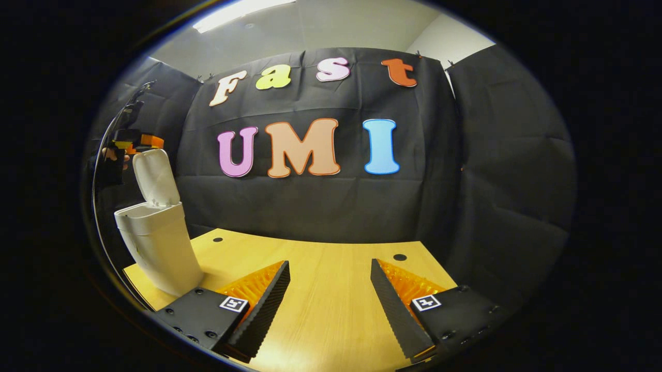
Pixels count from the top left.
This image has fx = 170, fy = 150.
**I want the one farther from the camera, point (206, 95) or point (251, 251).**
Point (206, 95).

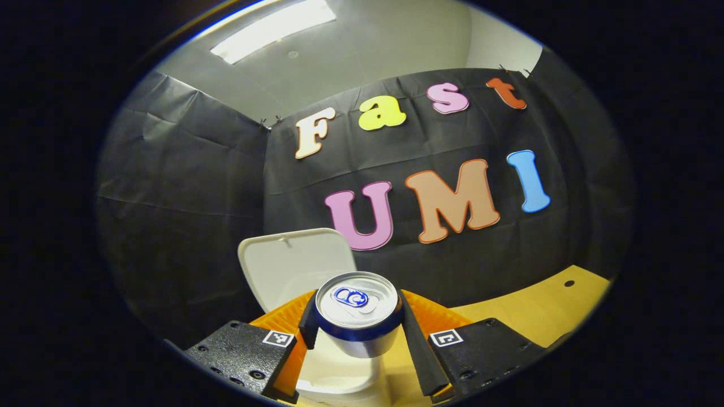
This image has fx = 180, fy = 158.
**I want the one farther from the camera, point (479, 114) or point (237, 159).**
Point (237, 159).

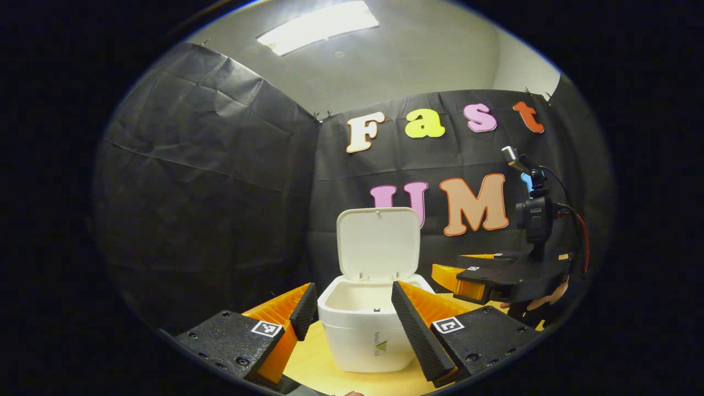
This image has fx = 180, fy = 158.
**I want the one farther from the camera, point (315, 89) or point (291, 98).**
Point (315, 89).

